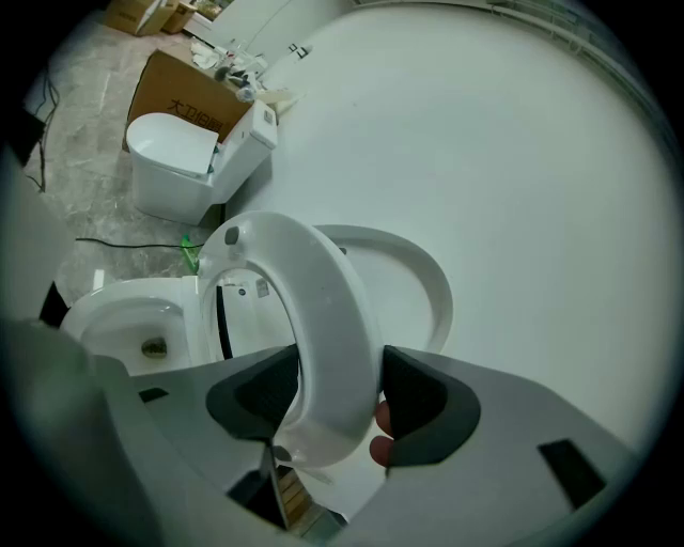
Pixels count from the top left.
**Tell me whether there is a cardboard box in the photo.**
Yes, there is a cardboard box in the photo.

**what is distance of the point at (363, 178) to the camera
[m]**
0.420

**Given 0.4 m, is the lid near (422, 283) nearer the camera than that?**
Yes

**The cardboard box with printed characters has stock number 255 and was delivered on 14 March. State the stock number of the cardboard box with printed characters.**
The stock number of the cardboard box is 255.

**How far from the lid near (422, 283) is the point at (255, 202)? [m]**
0.788

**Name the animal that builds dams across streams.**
The beaver.

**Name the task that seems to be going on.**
Handling or fitting a toilet seat.

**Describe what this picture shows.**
A gripper holds a white toilet seat near a toilet with its bowl exposed, with another white toilet, a cardboard box and some clutter beside a white wall.

